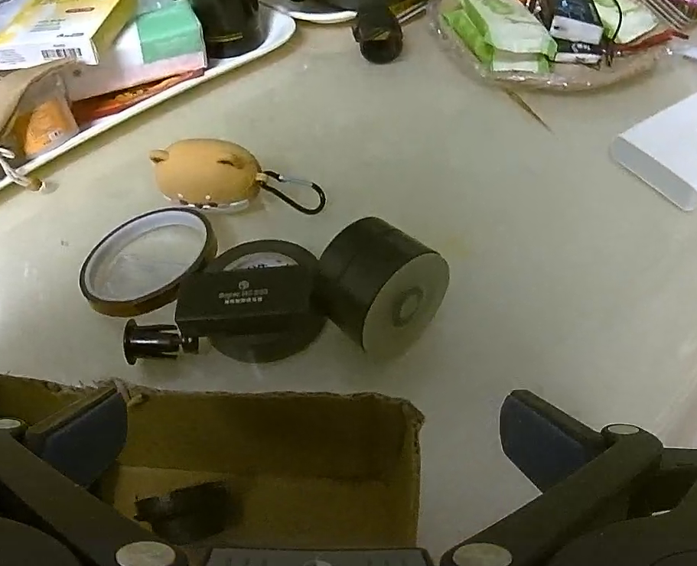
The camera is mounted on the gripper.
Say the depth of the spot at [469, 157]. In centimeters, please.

Depth: 39.0 centimetres.

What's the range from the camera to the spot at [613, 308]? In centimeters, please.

29.7 centimetres from the camera.

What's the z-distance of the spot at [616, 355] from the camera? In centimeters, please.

Its depth is about 27.8 centimetres.

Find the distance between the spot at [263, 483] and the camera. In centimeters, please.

I'd say 24.0 centimetres.

